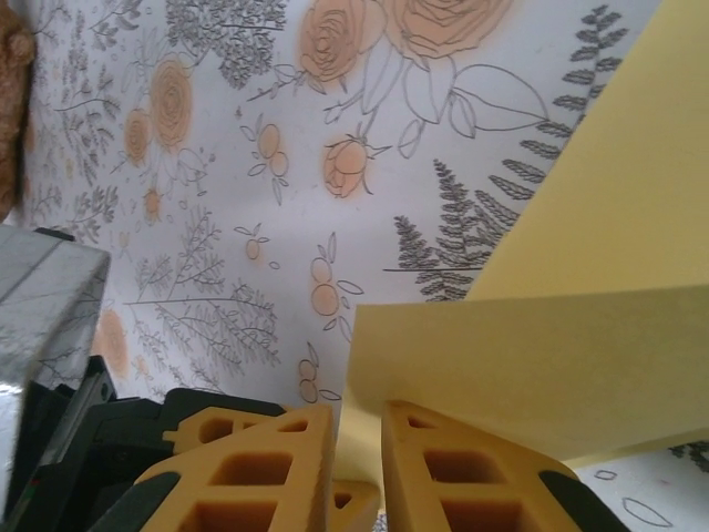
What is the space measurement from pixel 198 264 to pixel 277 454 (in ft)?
0.486

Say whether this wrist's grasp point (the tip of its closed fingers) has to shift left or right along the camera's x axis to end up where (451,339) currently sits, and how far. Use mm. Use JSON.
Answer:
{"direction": "right", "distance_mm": 18}

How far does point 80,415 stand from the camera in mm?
135

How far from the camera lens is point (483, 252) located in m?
0.108

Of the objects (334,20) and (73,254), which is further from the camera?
(334,20)

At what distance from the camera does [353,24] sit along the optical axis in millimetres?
126

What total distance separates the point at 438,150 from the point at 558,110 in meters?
0.030

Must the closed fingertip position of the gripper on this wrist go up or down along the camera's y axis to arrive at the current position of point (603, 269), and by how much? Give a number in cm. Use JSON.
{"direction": "up", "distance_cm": 3.3}

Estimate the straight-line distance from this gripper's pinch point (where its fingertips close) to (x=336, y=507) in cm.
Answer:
4.7

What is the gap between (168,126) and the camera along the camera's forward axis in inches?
8.13

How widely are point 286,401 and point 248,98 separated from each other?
11.7 cm

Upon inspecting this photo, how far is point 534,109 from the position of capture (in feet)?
0.314

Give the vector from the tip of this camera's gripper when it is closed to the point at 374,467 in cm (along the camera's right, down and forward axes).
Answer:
(0.5, 2.3, 2.9)

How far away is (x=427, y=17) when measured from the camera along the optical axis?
110 millimetres

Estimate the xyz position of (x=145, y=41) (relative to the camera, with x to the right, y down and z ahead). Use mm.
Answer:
(-103, -110, 212)

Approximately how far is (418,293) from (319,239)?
42 millimetres

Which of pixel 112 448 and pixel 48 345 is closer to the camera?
pixel 48 345

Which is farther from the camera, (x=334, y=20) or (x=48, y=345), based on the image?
(x=334, y=20)

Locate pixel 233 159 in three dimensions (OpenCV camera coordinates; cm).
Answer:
(-4.9, -4.2, 17.4)

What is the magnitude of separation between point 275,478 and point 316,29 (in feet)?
0.415

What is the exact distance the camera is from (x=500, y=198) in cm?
10.4

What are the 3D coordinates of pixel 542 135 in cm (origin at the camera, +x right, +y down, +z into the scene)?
(4.1, -2.8, 9.5)

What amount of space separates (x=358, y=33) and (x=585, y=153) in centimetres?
7.4

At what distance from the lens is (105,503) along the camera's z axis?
11.0 centimetres

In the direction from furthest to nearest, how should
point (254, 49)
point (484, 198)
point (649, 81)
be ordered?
1. point (254, 49)
2. point (484, 198)
3. point (649, 81)

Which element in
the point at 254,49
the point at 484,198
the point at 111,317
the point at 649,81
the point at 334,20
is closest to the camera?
the point at 649,81

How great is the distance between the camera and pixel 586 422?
8.6 cm
